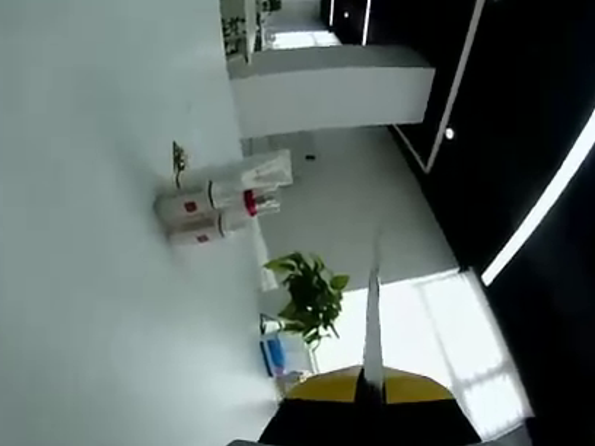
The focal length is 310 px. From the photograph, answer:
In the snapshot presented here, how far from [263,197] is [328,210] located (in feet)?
9.421

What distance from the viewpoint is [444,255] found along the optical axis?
2.942m

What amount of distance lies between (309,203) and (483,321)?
86.44 inches

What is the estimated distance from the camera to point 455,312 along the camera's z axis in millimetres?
2582

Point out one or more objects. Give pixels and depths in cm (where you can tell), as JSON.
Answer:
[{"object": "green potted plant", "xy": [309, 295], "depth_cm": 121.4}, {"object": "white table", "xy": [47, 236]}]

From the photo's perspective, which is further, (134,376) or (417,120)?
(417,120)

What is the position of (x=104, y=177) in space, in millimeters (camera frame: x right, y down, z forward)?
(-186, -42, 248)

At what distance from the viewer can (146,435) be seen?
20.7cm

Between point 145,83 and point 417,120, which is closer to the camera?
point 145,83

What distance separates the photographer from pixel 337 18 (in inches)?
200.82

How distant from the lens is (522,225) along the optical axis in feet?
5.895

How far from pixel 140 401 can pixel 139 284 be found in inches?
4.70

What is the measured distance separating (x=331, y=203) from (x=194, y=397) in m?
3.062

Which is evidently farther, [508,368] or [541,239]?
[508,368]

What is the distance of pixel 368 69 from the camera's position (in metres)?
2.633

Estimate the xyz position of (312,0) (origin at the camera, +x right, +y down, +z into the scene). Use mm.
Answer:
(38, -4253, 4816)

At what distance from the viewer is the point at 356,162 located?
12.006 feet

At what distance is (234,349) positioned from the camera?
2.046 ft
